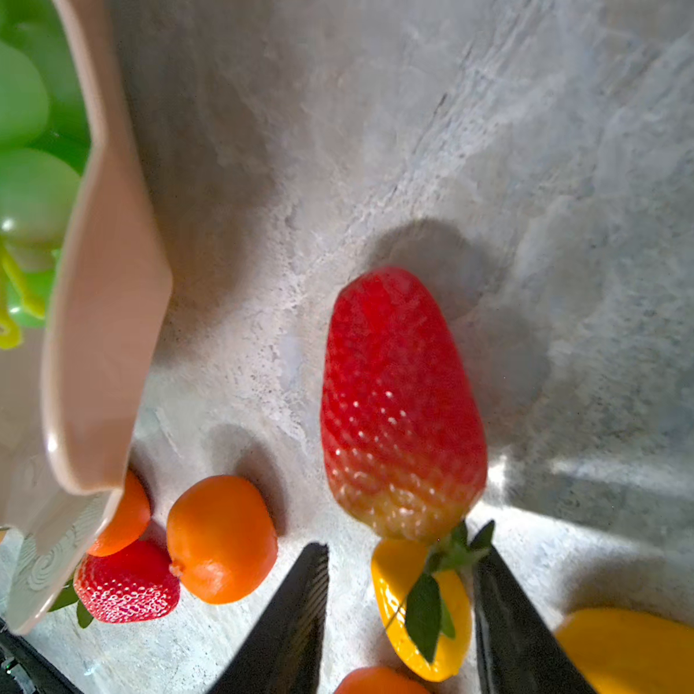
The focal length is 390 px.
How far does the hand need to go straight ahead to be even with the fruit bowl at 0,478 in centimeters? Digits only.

5.4

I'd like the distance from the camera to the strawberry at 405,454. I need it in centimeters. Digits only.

7.6

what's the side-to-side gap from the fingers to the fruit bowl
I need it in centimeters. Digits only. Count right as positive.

-15.3

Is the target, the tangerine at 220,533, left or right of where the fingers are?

left

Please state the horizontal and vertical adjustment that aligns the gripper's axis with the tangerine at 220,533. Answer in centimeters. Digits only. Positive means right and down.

(-5.8, 2.6)

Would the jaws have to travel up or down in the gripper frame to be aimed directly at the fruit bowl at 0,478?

down

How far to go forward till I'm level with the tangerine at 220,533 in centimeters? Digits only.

2.9

